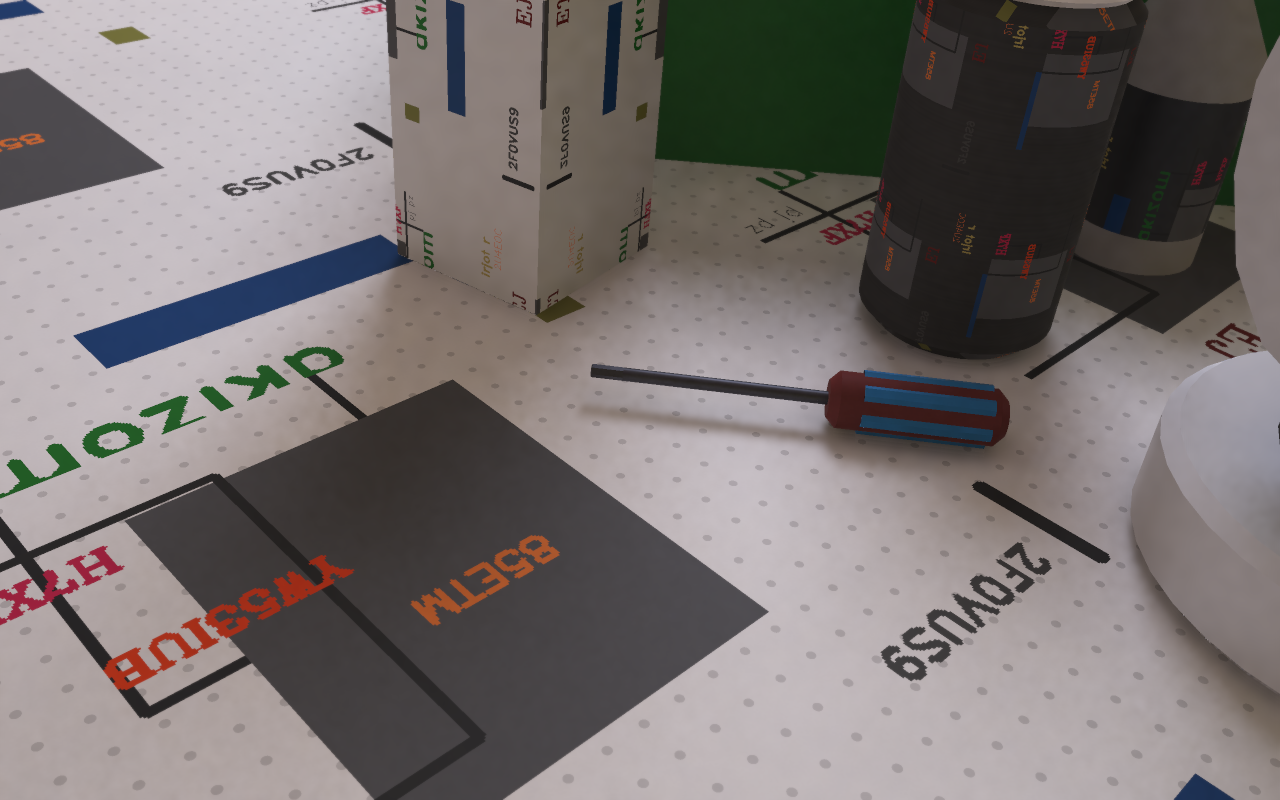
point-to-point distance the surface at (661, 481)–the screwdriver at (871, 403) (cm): 6.9
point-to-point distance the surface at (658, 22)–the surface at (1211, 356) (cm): 22.6
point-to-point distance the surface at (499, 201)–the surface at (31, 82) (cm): 28.4
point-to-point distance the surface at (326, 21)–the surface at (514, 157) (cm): 31.0
